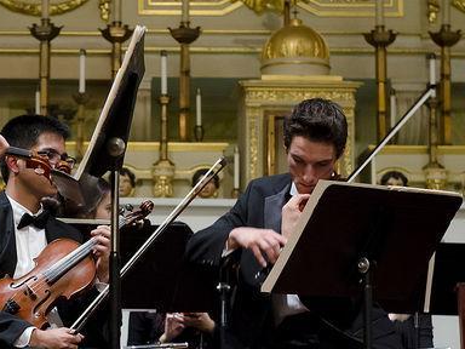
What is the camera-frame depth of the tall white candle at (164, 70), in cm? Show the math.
Edges: (164, 51), (164, 95)
Real size parallel to the image plane ≈ 19.8 cm
Apparent size = 95 − 51 = 44 px
Focal length ≈ 2510 px
Depth = focal length × real size ÷ apparent size = 2510 × 19.8 ÷ 44 = 1129.5 cm
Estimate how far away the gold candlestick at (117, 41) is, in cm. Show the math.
Edges: (100, 28), (112, 77)
Real size parallel to the image plane ≈ 23.7 cm
Apparent size = √((112 − 100)² + (77 − 28)²) = 50 px
Depth = focal length × real size ÷ apparent size = 2510 × 23.7 ÷ 50 = 1189.7 cm
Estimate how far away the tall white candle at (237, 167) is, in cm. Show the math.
Edges: (237, 144), (236, 190)
Real size parallel to the image plane ≈ 20.5 cm
Apparent size = √((237 − 236)² + (190 − 144)²) = 46 px
Depth = focal length × real size ÷ apparent size = 2510 × 20.5 ÷ 46 = 1118.6 cm
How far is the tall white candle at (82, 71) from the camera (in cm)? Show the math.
Edges: (82, 48), (81, 94)
Real size parallel to the image plane ≈ 20.3 cm
Apparent size = √((82 − 81)² + (94 − 48)²) = 46 px
Depth = focal length × real size ÷ apparent size = 2510 × 20.3 ÷ 46 = 1107.7 cm
